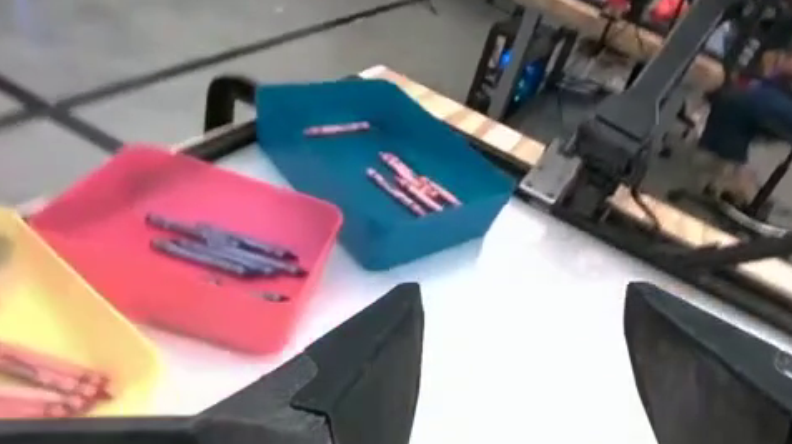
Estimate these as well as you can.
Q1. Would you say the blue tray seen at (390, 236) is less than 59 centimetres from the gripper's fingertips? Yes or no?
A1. yes

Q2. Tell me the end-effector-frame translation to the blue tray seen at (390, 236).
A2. left: 8.9 centimetres / down: 13.2 centimetres / forward: 36.6 centimetres

